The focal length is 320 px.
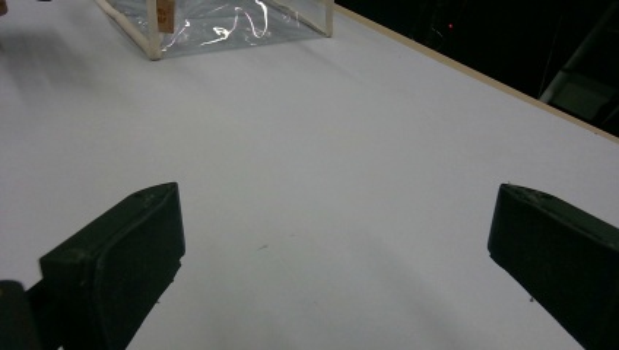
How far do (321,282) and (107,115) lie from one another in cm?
20.9

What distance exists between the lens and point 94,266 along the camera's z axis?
0.054 metres

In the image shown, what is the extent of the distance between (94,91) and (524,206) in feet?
1.027

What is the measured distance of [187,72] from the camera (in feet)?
1.039

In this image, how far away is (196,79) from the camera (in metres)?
0.308

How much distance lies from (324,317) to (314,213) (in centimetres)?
6.6

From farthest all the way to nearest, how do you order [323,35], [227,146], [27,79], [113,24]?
[323,35] > [113,24] > [27,79] > [227,146]

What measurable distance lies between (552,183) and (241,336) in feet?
0.907

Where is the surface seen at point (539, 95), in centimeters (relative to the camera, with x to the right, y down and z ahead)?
(111.9, -38.4, 152.8)

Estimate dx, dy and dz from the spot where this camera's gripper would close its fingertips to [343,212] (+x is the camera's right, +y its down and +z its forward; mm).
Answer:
(14, 18, 96)

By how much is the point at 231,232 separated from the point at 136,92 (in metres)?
0.176

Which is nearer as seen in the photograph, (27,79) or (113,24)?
(27,79)

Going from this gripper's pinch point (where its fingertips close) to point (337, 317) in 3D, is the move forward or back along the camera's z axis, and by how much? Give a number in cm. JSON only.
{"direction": "forward", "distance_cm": 4.4}

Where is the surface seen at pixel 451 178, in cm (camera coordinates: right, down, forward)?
(11.4, 0.3, 25.2)

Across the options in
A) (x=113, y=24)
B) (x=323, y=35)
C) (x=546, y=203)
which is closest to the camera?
(x=546, y=203)

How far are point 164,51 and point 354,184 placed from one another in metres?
0.260

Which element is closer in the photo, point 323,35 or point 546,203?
point 546,203

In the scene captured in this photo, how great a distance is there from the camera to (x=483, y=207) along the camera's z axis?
23.1cm

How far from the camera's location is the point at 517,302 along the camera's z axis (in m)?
0.177

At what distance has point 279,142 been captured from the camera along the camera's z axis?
0.831ft

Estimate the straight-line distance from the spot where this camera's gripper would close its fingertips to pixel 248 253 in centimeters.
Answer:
8.4

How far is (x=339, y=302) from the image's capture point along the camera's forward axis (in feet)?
0.531

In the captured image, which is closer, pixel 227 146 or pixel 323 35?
pixel 227 146

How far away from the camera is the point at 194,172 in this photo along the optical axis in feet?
0.704

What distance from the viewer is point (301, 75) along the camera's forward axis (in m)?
0.350

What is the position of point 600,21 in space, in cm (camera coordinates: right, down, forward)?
(105.9, -55.7, 114.9)

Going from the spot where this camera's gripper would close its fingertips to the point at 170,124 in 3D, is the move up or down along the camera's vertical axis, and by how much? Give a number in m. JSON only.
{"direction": "up", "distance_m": 0.046}
